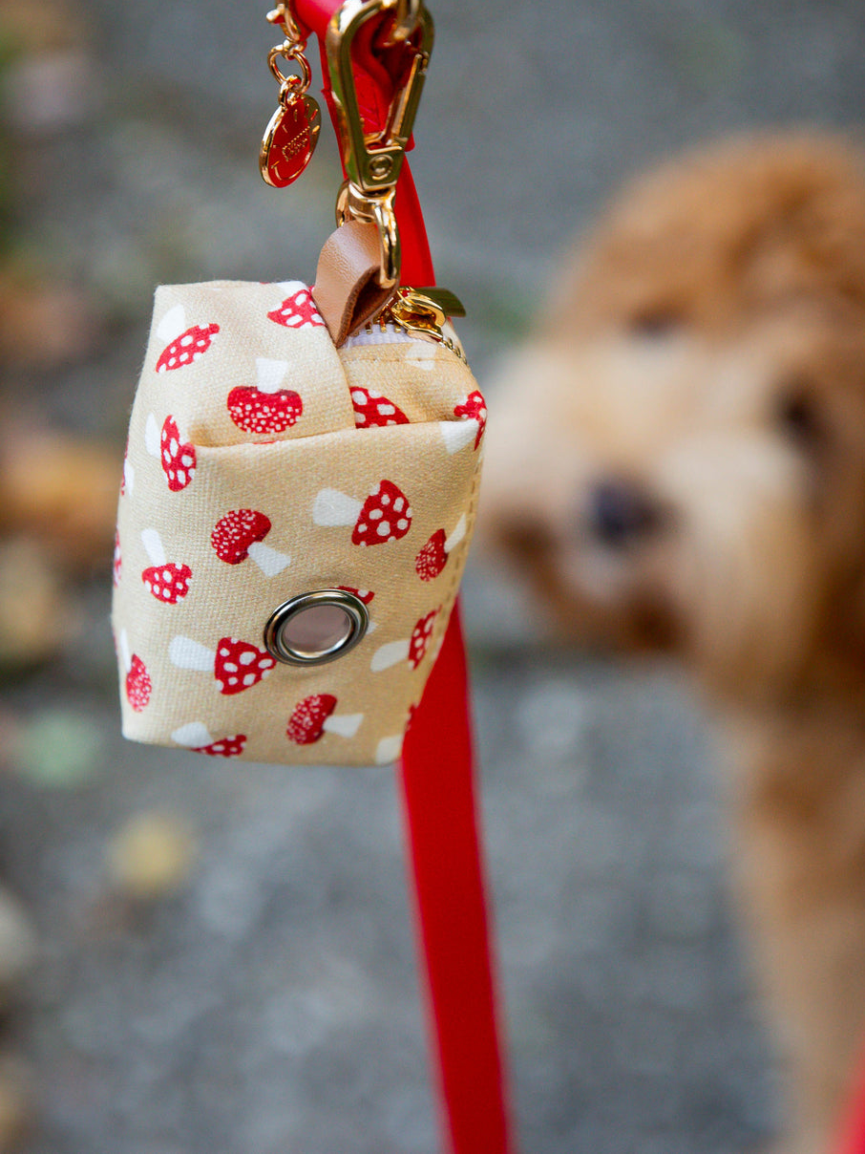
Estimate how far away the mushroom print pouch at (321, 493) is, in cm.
59.3
